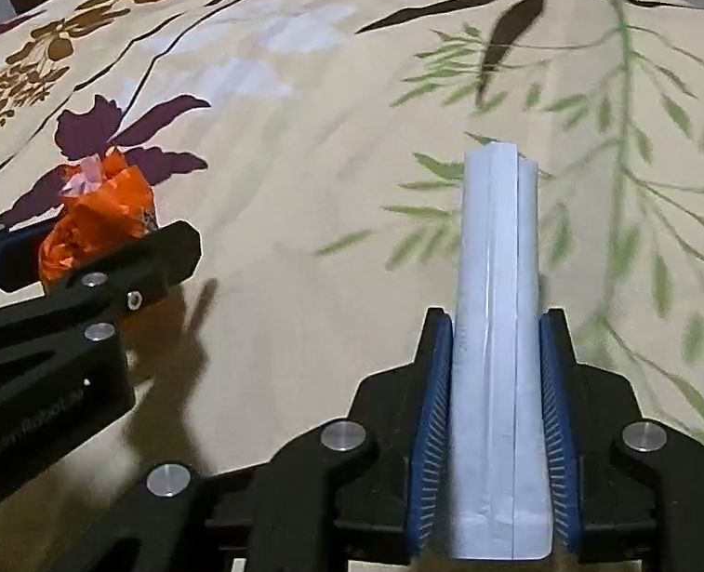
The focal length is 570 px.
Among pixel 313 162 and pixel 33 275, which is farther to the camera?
pixel 313 162

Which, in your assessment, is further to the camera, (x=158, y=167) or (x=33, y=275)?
(x=158, y=167)

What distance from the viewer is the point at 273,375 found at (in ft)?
0.554

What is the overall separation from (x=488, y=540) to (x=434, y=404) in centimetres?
2.6

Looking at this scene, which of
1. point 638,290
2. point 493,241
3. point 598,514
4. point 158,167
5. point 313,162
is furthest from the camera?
point 158,167

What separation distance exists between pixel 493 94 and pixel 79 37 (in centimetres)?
32.4

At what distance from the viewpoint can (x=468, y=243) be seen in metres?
0.125

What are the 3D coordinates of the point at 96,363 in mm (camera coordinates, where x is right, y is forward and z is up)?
(-53, 109, -17)

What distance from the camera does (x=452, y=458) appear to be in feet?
0.324

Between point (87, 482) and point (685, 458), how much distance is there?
0.166 metres

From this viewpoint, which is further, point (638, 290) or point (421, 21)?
point (421, 21)

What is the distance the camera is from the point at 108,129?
27.3 centimetres

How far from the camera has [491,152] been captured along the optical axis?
0.135m

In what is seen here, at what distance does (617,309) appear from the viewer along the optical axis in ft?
0.484

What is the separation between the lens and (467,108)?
0.696 ft

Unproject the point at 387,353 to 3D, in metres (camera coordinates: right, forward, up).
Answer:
(0.010, 0.164, -0.019)

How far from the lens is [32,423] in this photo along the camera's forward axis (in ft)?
0.314

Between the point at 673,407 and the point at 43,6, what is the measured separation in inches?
26.54

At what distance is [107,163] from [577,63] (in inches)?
7.41

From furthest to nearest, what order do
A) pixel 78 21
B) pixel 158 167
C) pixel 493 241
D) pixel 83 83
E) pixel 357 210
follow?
pixel 78 21, pixel 83 83, pixel 158 167, pixel 357 210, pixel 493 241

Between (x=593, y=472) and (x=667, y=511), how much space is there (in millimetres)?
13

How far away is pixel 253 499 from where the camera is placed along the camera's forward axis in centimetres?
7.7

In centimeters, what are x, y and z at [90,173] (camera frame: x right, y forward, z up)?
(-8.9, 17.7, 3.3)
